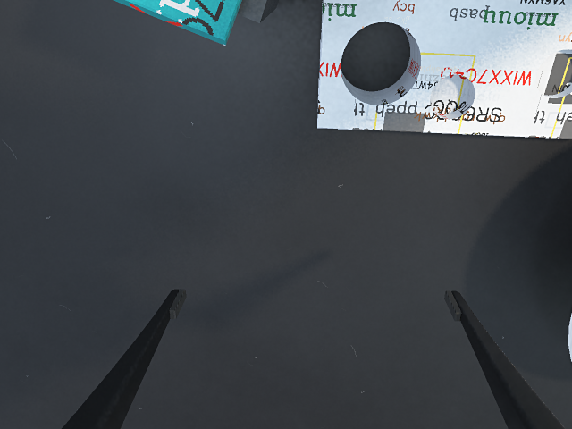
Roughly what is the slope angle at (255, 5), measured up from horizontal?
0 deg.
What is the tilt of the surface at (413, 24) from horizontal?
0 deg.
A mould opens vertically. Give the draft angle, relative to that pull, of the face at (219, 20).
59 deg.
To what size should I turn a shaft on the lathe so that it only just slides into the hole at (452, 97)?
20 mm.
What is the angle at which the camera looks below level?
60 deg.
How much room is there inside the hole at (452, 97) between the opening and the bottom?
9 mm.
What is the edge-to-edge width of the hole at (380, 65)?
35 mm.
